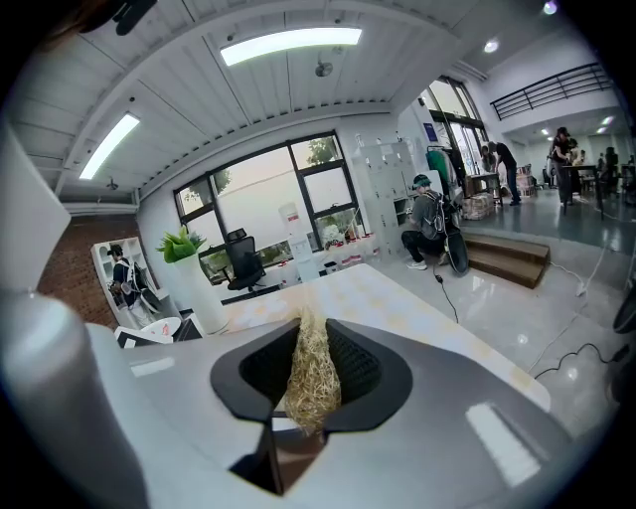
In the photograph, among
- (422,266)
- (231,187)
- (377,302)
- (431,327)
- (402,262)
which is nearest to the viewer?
(431,327)

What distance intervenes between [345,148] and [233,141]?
1.963 metres

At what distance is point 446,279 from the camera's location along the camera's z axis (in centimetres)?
137.9

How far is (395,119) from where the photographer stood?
2270 millimetres

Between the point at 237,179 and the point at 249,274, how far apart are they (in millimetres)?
1799

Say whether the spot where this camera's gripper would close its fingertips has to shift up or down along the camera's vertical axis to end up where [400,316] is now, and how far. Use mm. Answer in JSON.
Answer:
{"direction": "down", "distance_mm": 81}

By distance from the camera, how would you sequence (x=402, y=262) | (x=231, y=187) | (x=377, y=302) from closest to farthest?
(x=377, y=302) < (x=402, y=262) < (x=231, y=187)

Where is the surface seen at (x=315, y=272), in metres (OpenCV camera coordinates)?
(-0.017, 0.364, 2.277)

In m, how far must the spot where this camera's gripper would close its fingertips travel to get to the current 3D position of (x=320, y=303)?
0.313

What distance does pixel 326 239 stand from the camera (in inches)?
105.56

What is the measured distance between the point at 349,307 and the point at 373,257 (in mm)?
2276

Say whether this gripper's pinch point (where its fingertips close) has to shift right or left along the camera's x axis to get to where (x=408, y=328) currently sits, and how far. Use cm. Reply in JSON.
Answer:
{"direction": "right", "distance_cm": 17.1}

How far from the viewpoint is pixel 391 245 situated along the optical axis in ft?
7.258

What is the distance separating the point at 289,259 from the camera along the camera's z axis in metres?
2.609

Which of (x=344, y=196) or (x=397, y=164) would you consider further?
(x=344, y=196)

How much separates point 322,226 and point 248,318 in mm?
2456

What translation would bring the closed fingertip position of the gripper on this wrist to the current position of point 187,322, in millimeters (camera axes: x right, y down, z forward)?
(-292, 117, 156)

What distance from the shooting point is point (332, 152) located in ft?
8.473

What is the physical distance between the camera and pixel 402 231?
2190mm

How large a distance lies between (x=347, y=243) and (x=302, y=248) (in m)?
0.795

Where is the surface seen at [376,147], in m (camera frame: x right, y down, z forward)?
(0.900, -1.535, 1.932)

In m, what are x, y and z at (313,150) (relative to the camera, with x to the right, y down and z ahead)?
(-0.058, -1.863, 2.543)

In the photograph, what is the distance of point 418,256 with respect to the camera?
1.850 m

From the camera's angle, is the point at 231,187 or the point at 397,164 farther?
the point at 231,187

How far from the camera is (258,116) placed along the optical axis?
1863mm

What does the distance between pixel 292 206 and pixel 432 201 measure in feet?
6.105

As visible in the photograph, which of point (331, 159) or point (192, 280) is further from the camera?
point (331, 159)
